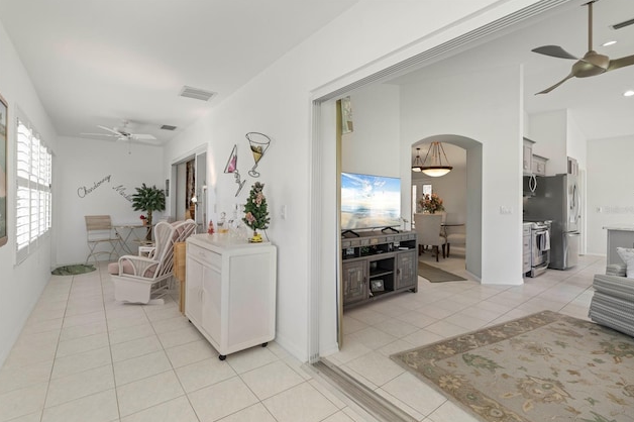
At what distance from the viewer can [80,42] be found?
8.94ft

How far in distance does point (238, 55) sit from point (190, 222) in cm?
219

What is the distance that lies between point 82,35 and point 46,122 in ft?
10.7

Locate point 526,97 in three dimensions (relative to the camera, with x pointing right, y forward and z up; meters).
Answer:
(3.83, 5.70, 2.07)

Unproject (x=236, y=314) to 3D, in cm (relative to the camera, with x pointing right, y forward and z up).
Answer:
(-67, 263, -87)

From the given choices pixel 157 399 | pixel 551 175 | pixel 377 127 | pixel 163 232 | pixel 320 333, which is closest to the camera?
pixel 157 399

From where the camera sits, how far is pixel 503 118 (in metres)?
4.81

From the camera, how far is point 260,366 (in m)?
2.50

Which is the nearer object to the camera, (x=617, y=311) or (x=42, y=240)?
(x=617, y=311)

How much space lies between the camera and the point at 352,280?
11.8ft

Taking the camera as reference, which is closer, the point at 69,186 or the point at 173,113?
the point at 173,113

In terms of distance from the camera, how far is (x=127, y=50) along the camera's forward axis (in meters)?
2.87

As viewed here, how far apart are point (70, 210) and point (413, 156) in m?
8.52

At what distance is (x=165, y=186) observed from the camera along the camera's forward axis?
736 cm

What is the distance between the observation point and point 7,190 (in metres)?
2.65

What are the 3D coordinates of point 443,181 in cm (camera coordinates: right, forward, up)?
(409, 1008, 96)

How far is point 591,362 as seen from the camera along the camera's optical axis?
2515 mm

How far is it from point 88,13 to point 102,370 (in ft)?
8.80

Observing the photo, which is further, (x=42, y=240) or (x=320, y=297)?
(x=42, y=240)

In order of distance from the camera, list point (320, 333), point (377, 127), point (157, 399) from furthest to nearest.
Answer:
point (377, 127) > point (320, 333) > point (157, 399)

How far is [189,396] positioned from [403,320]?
7.28ft

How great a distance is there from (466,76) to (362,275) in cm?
371

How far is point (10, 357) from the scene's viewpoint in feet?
8.50
